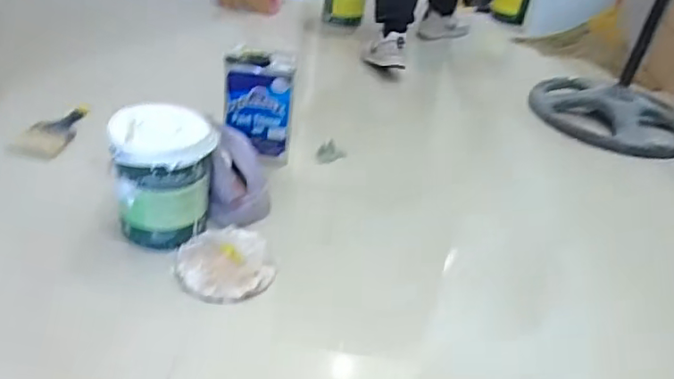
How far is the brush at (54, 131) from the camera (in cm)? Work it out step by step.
Edges: (9, 145), (89, 111)
True span across the line of sight ≈ 20.3 cm
Span in the image = √((89 - 9)² + (145 - 111)²) = 87 px
Focal length ≈ 570 px
Depth = focal length × true span / span in the image = 570 × 20.3 / 87 = 133.0 cm
